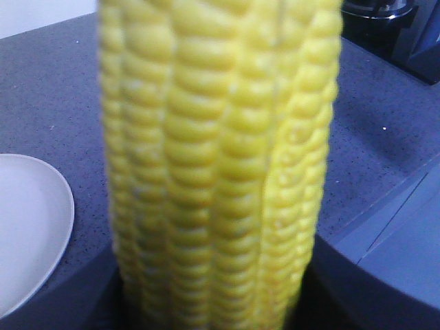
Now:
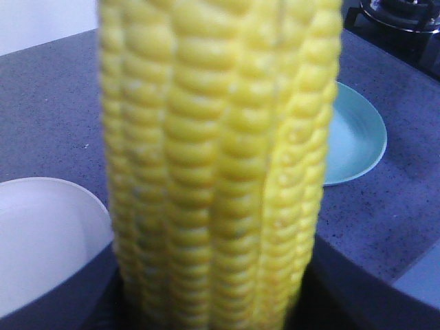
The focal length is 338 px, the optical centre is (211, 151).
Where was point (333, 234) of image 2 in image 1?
hidden
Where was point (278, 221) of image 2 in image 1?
moved
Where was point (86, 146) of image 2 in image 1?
[51, 128]
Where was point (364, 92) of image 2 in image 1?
hidden
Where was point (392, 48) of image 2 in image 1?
[350, 34]
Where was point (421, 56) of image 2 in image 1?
[376, 41]
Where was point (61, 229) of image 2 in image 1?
[24, 201]
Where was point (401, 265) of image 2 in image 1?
[337, 224]
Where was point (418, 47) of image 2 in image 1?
[373, 33]
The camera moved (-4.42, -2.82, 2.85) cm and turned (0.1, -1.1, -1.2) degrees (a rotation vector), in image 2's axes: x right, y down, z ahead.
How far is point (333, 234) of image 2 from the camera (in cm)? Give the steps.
Match in image 1: hidden, so can't triangulate
Estimated depth ≈ 34.6 cm
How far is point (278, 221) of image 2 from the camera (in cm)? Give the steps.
Match in image 1: it moved, so can't triangulate
Estimated depth ≈ 7.2 cm
